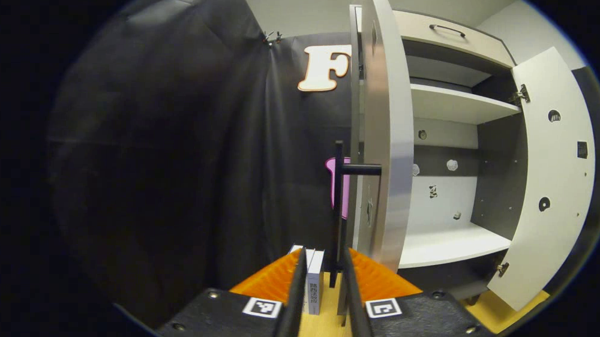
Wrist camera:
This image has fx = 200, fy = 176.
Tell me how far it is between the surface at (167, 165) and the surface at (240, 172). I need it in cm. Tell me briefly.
approx 39.6 cm

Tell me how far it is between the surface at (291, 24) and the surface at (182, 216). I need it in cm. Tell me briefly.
approx 127.2 cm

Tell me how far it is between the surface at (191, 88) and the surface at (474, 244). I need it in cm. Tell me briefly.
approx 94.1 cm

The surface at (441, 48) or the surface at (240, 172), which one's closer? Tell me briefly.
The nearer one is the surface at (441, 48).

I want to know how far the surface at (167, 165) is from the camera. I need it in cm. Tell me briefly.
The camera is 39.9 cm from the surface at (167, 165).

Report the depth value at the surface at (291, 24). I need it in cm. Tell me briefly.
That's 88.7 cm.

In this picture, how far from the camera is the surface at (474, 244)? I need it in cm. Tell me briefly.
Close to 34.0 cm.

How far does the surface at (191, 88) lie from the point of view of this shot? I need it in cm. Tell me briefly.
The camera is 41.6 cm from the surface at (191, 88).

